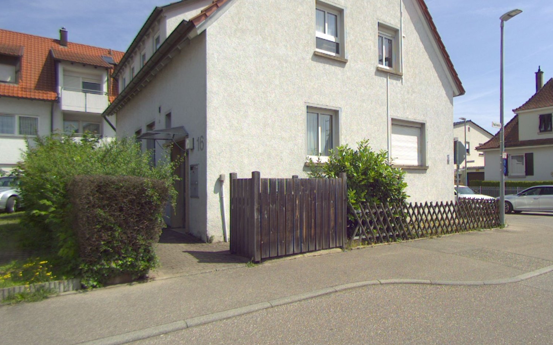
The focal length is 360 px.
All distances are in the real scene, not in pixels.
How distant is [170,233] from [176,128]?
2.48 m

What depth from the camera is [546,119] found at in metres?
28.6

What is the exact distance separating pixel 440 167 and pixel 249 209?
27.9 feet

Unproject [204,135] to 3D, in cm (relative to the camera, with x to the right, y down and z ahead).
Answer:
(-148, -74, 770)

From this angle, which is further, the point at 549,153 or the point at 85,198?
the point at 549,153

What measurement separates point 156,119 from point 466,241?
28.9 feet

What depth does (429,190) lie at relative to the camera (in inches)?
462

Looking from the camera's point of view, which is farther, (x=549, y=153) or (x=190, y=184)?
(x=549, y=153)

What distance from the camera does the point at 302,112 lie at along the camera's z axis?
29.5 feet

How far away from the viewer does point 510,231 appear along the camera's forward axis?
9.35 m

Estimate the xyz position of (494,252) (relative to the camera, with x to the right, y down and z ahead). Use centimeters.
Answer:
(420, 148, 665)

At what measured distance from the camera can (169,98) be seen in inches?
384

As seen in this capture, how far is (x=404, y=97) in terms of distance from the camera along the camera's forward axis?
11.2 m

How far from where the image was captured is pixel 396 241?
784cm

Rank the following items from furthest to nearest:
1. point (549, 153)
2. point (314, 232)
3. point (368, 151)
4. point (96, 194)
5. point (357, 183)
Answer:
point (549, 153)
point (368, 151)
point (357, 183)
point (314, 232)
point (96, 194)

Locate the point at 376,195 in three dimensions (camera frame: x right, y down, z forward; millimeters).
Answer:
(2286, 501, 8127)

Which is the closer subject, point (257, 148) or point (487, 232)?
point (257, 148)

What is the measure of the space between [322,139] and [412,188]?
3736 mm

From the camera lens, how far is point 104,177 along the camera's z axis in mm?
4817

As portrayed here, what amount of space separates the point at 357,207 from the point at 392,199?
4.28ft

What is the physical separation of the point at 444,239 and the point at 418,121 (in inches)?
192

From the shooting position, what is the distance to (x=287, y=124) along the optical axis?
8.83 metres

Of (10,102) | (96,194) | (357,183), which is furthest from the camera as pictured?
(10,102)
